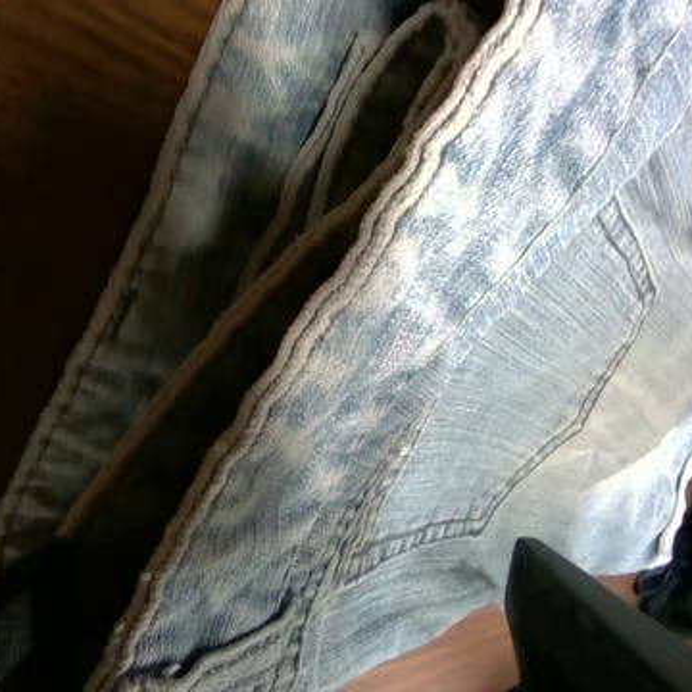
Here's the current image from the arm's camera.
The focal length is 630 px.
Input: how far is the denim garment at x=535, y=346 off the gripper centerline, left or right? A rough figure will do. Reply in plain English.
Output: Something like 0.08 m to the right.
